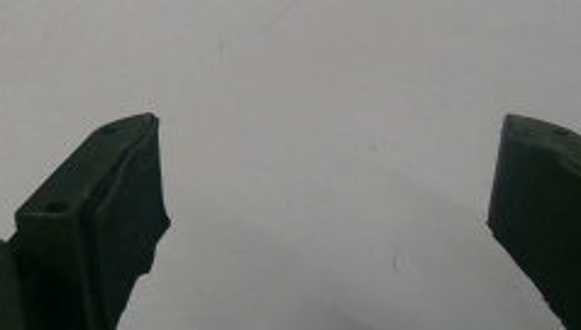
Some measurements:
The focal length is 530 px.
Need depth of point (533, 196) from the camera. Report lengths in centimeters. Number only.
9.2
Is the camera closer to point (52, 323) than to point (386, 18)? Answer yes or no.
Yes.
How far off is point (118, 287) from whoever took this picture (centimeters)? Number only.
8.1
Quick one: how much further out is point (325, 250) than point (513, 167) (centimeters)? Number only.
5.5
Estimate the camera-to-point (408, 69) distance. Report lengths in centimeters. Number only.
20.1
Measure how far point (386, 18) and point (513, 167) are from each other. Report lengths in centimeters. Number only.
14.3
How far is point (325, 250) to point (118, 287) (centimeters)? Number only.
8.0
